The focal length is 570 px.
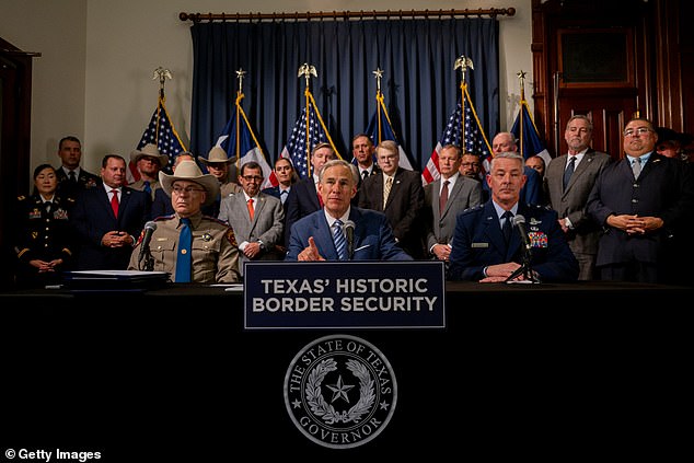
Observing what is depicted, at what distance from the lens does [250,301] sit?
1766 mm

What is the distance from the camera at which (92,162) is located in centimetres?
657

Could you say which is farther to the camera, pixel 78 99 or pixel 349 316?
pixel 78 99

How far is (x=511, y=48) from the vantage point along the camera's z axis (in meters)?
6.44

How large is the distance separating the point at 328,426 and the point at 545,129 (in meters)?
5.33

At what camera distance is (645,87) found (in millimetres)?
6207

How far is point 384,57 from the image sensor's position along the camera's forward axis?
254 inches

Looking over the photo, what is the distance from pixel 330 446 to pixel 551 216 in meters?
1.79

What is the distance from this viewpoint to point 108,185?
497cm

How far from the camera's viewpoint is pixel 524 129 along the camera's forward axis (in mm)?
6152

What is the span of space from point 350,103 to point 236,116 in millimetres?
1276

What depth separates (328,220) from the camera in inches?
116

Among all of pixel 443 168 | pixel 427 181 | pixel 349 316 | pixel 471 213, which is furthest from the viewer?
pixel 427 181

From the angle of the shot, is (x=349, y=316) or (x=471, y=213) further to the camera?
(x=471, y=213)

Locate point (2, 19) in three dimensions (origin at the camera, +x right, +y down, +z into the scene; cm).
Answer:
(-308, -190, 510)

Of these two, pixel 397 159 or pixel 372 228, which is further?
pixel 397 159

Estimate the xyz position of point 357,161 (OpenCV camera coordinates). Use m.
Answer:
(0.10, -0.68, 5.52)

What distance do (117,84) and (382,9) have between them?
3.18 metres

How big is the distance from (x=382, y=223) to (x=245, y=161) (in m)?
3.39

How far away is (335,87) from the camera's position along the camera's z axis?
6.43 metres

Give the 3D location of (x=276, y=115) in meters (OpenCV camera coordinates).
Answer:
(-0.79, -1.31, 6.41)

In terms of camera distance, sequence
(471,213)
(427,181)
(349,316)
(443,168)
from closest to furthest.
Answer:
(349,316)
(471,213)
(443,168)
(427,181)

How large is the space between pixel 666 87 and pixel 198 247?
5356 mm
